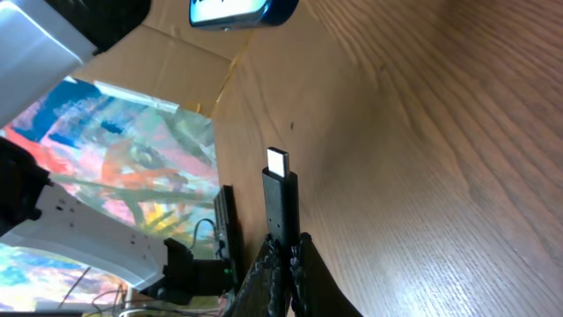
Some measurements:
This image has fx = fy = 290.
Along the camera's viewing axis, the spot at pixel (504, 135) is 0.222 m out.
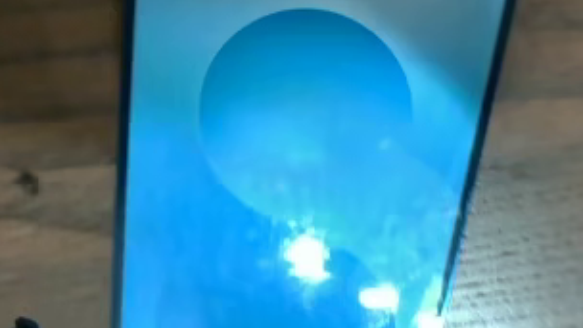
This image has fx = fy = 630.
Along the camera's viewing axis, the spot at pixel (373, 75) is 0.124 m out.
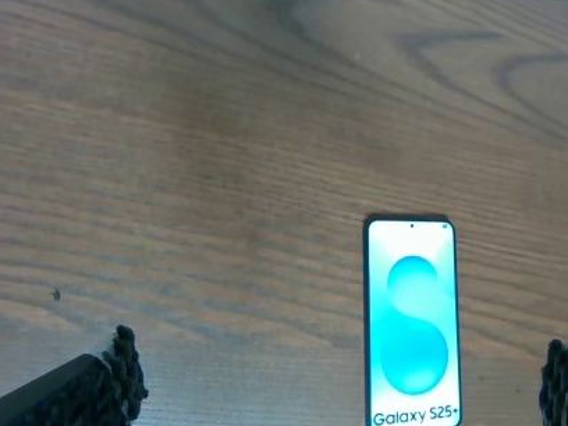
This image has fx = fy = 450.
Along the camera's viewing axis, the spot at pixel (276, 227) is 0.324 m out.
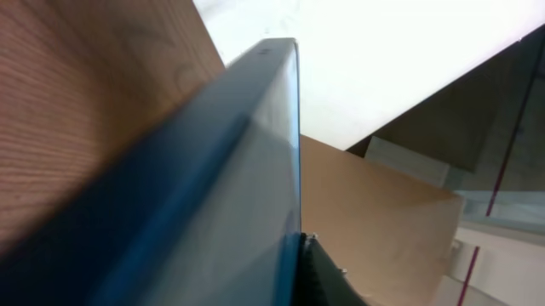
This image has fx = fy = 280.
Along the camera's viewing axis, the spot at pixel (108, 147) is 0.335 m out.
